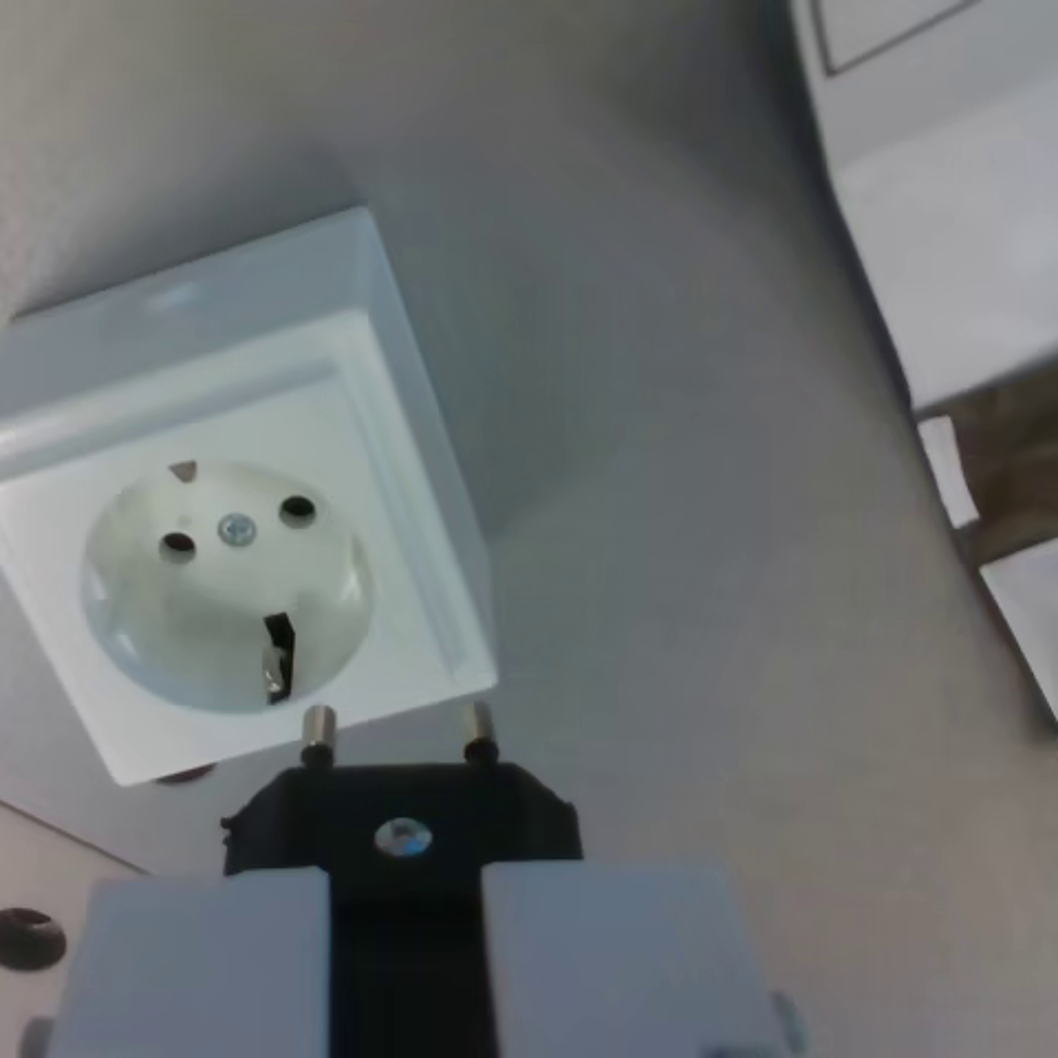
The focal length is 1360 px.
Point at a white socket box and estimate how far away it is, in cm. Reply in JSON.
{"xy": [225, 576], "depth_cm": 20.2}
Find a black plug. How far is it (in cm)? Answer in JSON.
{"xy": [404, 829], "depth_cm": 11.9}
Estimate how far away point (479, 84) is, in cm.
20.0
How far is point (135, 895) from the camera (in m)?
0.110
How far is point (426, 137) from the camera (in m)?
0.204
